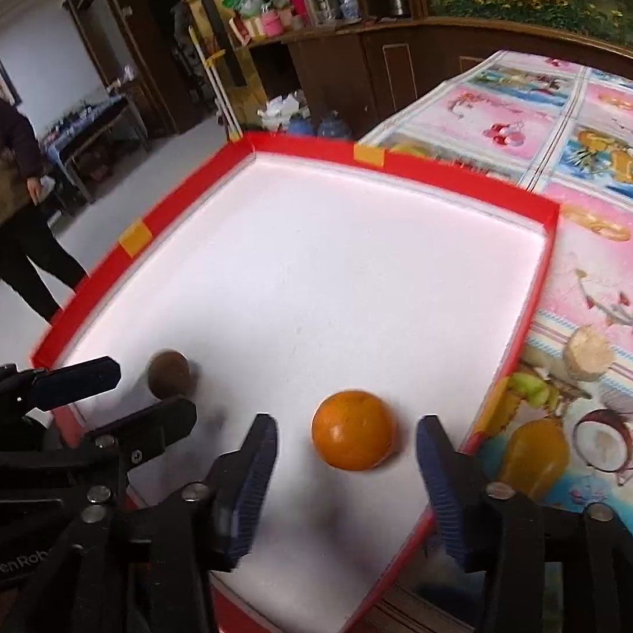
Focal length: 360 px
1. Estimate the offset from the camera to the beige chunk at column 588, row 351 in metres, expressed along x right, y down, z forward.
[0.114, 0.010, 0.138]
